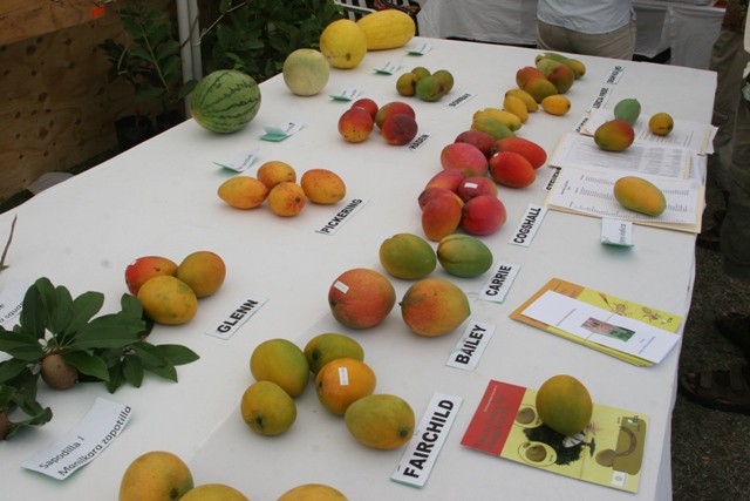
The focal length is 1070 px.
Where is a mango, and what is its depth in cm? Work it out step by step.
Pixel: (434, 307)
Opposite edges: (401, 310), (468, 304)
Apparent span = sqrt((468 - 401)^2 + (310 - 304)^2) = 67 px
Actual span ≈ 9.6 cm
Depth = focal length * actual span / apparent span = 1070 * 9.6 / 67 = 153.3 cm
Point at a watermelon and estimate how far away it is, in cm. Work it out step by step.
Pixel: (225, 101)
Opposite edges: (191, 113), (259, 88)
Apparent span = sqrt((259 - 191)^2 + (113 - 88)^2) = 72 px
Actual span ≈ 14.6 cm
Depth = focal length * actual span / apparent span = 1070 * 14.6 / 72 = 217.0 cm
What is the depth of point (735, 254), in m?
2.431
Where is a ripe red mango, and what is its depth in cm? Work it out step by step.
Pixel: (523, 149)
Opposite edges: (496, 141), (546, 157)
Apparent span = sqrt((546 - 496)^2 + (157 - 141)^2) = 52 px
Actual span ≈ 9.9 cm
Depth = focal length * actual span / apparent span = 1070 * 9.9 / 52 = 203.7 cm
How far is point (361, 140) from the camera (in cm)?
214.2
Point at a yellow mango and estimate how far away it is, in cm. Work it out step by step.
Pixel: (640, 196)
Opposite edges: (614, 183), (666, 208)
Apparent span = sqrt((666 - 614)^2 + (208 - 183)^2) = 58 px
Actual span ≈ 9.9 cm
Depth = focal length * actual span / apparent span = 1070 * 9.9 / 58 = 182.6 cm
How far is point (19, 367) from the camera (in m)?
1.415
